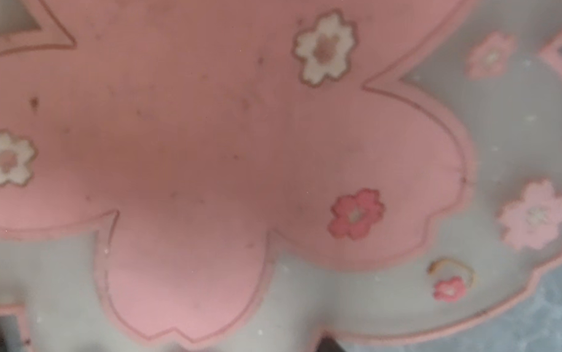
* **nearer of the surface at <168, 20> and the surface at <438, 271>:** The surface at <168, 20>.
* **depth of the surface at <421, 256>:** 10 centimetres.
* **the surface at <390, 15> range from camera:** 7 centimetres.
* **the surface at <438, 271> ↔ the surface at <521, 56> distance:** 4 centimetres.
